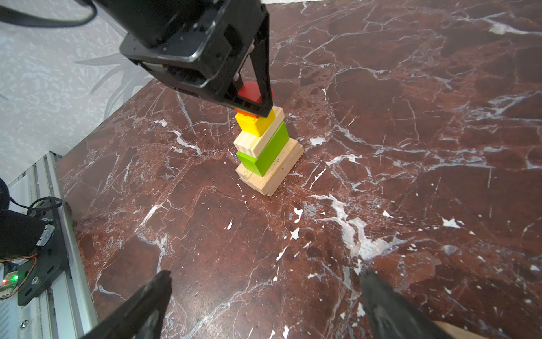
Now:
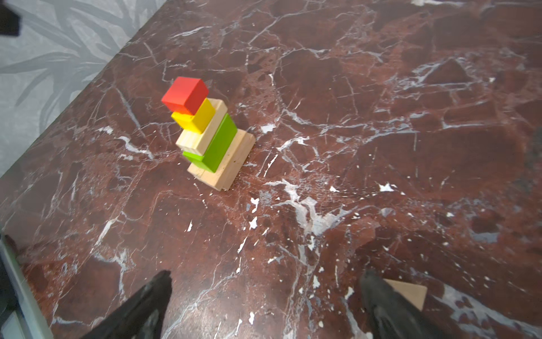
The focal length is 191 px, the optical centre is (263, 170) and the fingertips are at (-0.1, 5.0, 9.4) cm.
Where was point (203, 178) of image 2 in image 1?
[251, 180]
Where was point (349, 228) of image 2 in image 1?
[403, 259]
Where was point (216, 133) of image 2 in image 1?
[271, 139]
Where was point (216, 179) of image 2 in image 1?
[264, 183]
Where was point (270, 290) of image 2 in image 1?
[308, 307]
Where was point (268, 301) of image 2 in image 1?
[304, 318]
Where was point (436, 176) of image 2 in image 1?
[517, 221]
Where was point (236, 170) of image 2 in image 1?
[282, 177]
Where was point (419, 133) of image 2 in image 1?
[496, 169]
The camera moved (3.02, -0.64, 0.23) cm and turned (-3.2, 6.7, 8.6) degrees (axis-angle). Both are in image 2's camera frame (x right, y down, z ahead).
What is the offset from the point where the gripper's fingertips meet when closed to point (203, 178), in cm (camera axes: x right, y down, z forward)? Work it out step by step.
Same point in image 1: (251, 180)
Lens distortion: small
Without the rotation = (251, 180) rotated by (3.2, -6.7, -8.6) degrees = (229, 173)
Shift in x = 229 − 203 = 26 px
Pixels from centre = 229 − 263 = -34 px
Depth = (focal length × move right − pixels from centre × move ahead) ÷ shift = (191 × 3.02 − (-34) × 0.23) ÷ 26 = (576.82 − (-7.82)) ÷ 26 = 584.64 ÷ 26 = 22.5 cm
Right of the camera = (x − centre x) × depth ÷ focal length = (203 − 263) × 22.5 ÷ 191 = -7.1 cm
Down from the camera = (y − centre y) × depth ÷ focal length = (178 − 170) × 22.5 ÷ 191 = 0.9 cm
From the fingertips = (right, down, depth) − fingertips = (-7.1, 0.9, 22.5) − (-0.1, 5.0, 9.4) = (-7.0, -4.1, 13.1) cm
Between the fingers? no
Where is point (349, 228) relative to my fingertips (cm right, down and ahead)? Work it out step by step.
Same point in image 1: (403, 259)
Lens distortion: small
Without the rotation = (403, 259) rotated by (3.2, -6.7, -8.6) degrees = (378, 222)
Shift in x = 378 − 349 = 29 px
Pixels from centre = 378 − 263 = 115 px
Depth = (focal length × move right − pixels from centre × move ahead) ÷ shift = (191 × 3.02 − 115 × 0.23) ÷ 29 = (576.82 − 26.45) ÷ 29 = 550.37 ÷ 29 = 19.0 cm
Right of the camera ≈ 8.5 cm
Down from the camera ≈ 5.4 cm
From the fingertips = (right, down, depth) − fingertips = (8.5, 5.4, 19.0) − (-0.1, 5.0, 9.4) = (8.6, 0.4, 9.6) cm
Between the fingers? no
